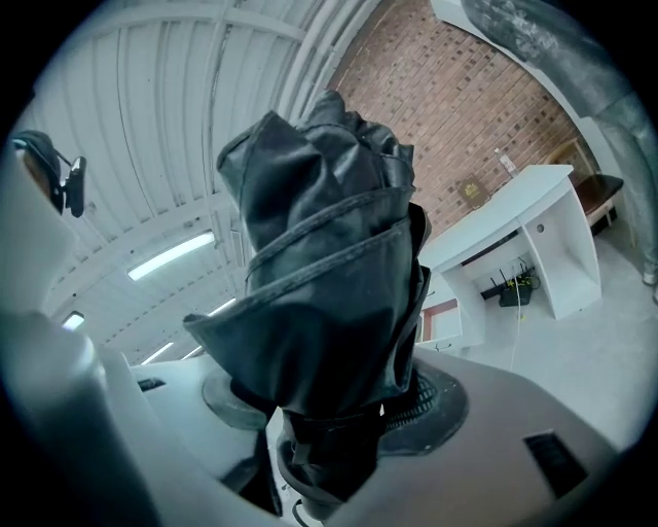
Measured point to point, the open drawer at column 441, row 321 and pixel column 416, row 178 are 117 cm apart.
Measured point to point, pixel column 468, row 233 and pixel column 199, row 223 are 299 cm apart.
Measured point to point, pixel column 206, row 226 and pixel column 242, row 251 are 93 cm apart.
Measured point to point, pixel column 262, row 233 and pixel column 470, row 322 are 127 cm apart.
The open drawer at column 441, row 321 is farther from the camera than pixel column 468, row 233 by 23 cm.
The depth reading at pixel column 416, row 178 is 110 cm.
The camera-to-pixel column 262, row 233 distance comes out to 7 cm.
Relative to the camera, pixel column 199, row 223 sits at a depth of 184 cm.
